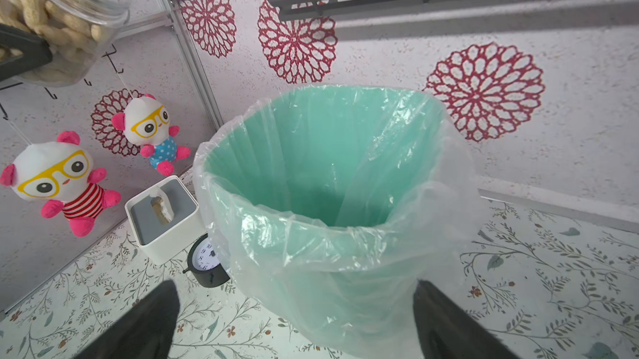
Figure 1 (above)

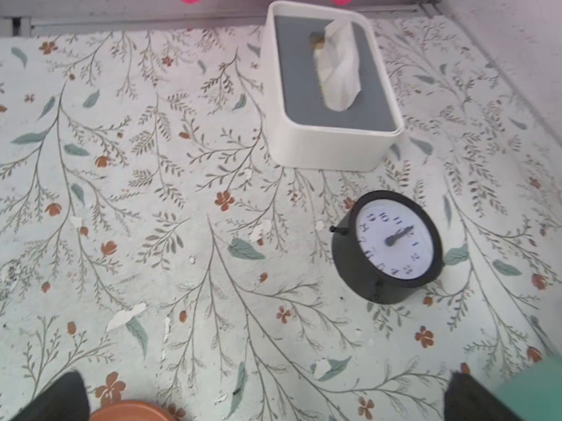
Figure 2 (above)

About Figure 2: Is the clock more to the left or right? Right.
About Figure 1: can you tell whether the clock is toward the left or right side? Left.
